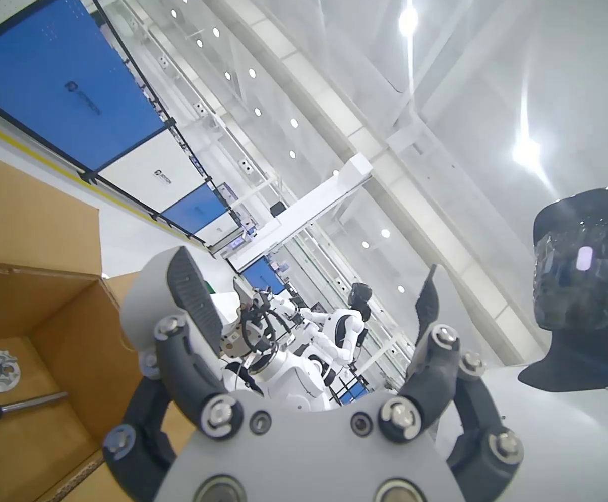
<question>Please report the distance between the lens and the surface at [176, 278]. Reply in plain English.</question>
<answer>The range from the camera to the surface at [176, 278] is 0.3 feet.</answer>
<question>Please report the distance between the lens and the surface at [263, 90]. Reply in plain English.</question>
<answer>The range from the camera to the surface at [263, 90] is 18.1 feet.</answer>
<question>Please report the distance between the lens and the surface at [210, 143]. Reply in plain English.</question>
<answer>The range from the camera to the surface at [210, 143] is 19.9 feet.</answer>
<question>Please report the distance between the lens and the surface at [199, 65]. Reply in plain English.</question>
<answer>The range from the camera to the surface at [199, 65] is 19.6 feet.</answer>
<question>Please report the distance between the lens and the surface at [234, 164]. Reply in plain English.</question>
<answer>The range from the camera to the surface at [234, 164] is 20.5 feet.</answer>
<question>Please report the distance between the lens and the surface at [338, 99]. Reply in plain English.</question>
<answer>The range from the camera to the surface at [338, 99] is 14.9 feet.</answer>
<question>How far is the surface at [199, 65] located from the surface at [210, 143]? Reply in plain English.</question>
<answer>The segment joining the surface at [199, 65] and the surface at [210, 143] has a length of 6.7 feet.</answer>
